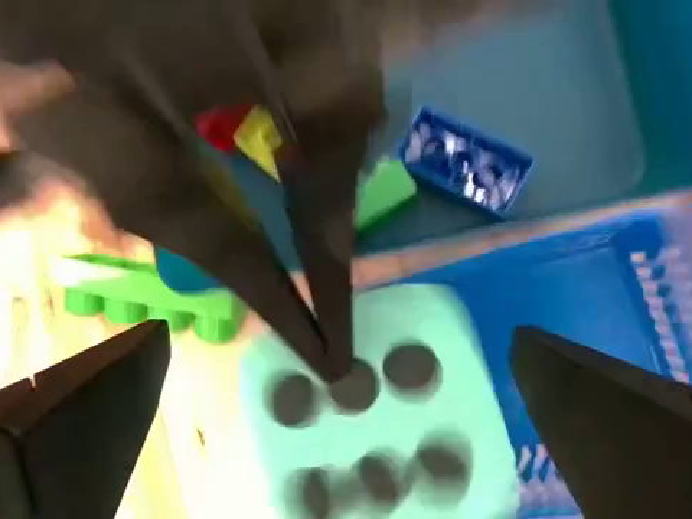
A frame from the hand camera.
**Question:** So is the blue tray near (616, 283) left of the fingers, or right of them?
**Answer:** Right

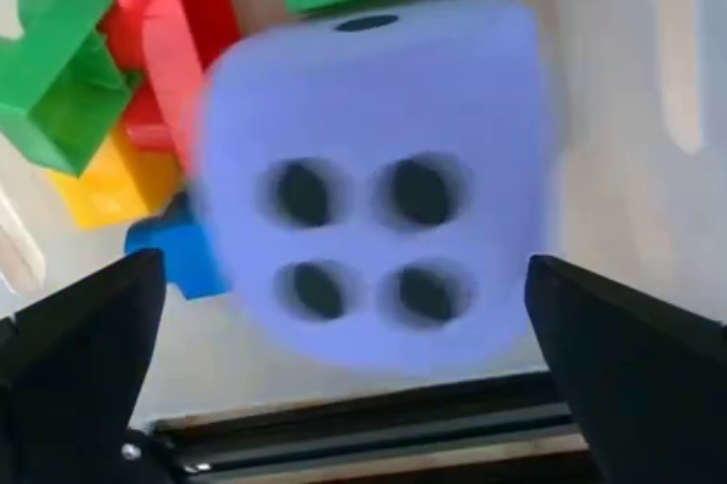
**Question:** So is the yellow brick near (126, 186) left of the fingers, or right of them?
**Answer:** Left

